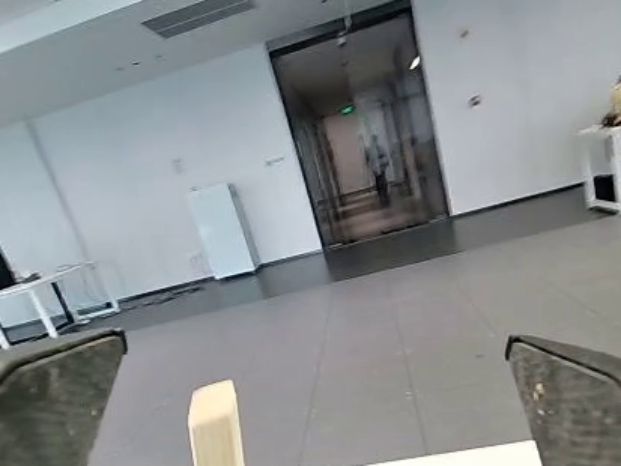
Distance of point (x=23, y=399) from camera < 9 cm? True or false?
True.
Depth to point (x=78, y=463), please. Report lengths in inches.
That's 2.9 in.
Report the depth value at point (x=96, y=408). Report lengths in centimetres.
Roughly 8.2 cm from the viewpoint.
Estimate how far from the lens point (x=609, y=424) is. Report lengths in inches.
Maybe 2.4 in.
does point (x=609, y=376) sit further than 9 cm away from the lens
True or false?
False.
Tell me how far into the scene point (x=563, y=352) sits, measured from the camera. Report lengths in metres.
That's 0.076 m.
